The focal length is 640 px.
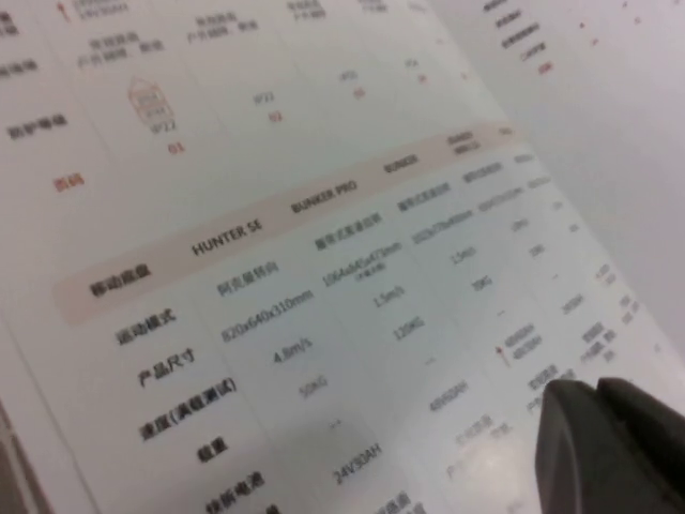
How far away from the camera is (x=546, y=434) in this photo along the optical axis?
0.361ft

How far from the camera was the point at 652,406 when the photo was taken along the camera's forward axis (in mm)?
98

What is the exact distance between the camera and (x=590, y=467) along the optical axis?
83 millimetres

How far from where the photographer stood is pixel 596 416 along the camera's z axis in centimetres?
9.6

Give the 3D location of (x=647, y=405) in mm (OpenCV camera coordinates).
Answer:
(47, 21, 99)

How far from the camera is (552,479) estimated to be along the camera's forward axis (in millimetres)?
104

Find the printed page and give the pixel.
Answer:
(320, 269)

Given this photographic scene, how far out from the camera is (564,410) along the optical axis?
9.9 centimetres

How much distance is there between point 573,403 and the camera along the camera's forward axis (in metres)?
0.100

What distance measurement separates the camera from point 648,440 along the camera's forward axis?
91mm
